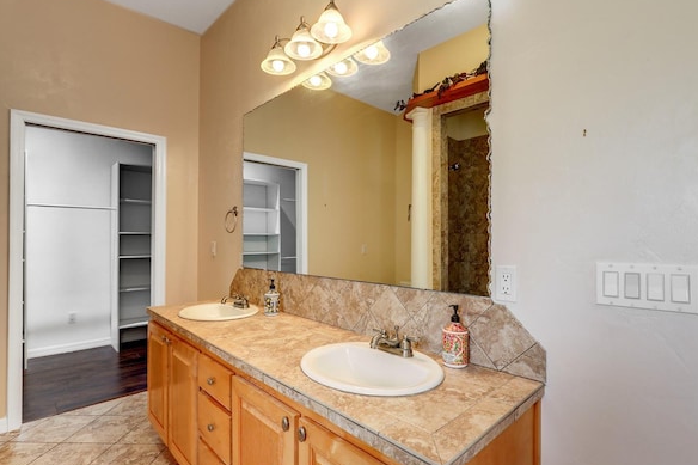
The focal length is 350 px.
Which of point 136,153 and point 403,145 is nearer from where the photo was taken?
point 403,145

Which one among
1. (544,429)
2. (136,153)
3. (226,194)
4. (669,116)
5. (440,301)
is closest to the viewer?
(669,116)

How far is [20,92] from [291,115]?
187 centimetres

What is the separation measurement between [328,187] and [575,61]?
46.0 inches

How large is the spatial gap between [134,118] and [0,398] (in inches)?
82.4

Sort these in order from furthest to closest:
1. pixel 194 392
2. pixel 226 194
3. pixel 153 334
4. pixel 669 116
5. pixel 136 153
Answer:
pixel 136 153, pixel 226 194, pixel 153 334, pixel 194 392, pixel 669 116

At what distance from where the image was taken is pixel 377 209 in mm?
1609

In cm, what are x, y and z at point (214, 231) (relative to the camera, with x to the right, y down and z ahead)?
(-108, -1, 287)

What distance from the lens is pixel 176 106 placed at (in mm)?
3062

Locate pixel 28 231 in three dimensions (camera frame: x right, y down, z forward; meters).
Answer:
(-3.16, -0.01, 3.58)

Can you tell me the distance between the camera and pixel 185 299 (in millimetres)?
3067

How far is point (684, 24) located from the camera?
2.74 feet

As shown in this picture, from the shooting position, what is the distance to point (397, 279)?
1.47 meters

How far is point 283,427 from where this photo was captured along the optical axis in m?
1.07

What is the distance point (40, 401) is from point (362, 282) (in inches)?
111

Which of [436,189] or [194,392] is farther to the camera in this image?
[194,392]

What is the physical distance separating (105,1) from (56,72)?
682 mm

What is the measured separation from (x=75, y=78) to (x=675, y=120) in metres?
3.38

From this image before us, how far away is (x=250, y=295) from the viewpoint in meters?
2.41

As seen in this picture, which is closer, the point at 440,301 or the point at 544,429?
the point at 544,429

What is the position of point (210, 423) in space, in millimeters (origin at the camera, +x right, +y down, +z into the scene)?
(-582, 810, 1494)

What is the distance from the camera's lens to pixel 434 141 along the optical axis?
139cm

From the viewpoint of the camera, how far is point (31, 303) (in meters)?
3.62
